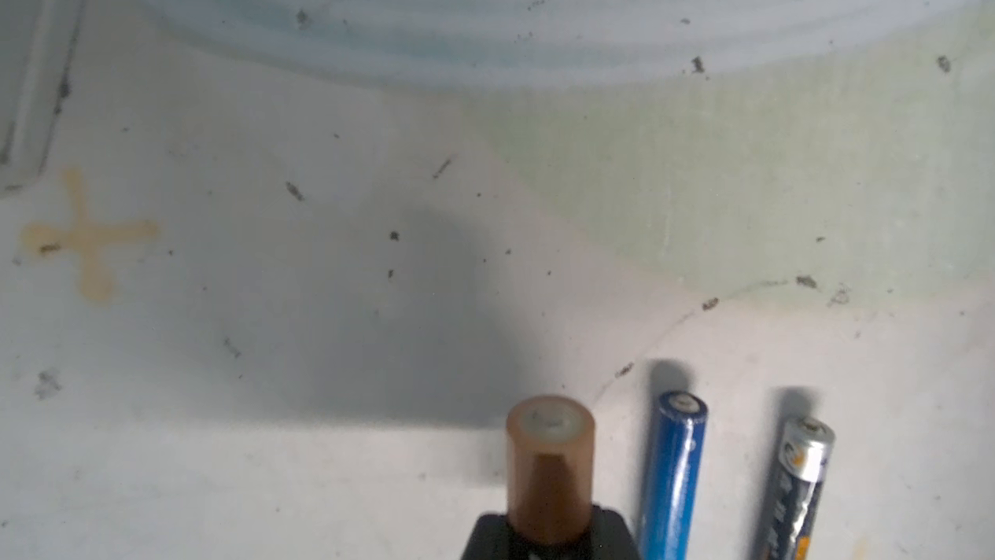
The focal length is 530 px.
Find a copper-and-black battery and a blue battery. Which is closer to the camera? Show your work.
Copper-and-black battery: at (549, 473), depth ≈ 8.1 cm
Blue battery: at (676, 488), depth ≈ 11.0 cm
Depths: 8.1 < 11.0
Closer to the camera: copper-and-black battery
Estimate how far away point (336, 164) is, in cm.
9.9
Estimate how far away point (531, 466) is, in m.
0.082
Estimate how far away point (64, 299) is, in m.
0.101
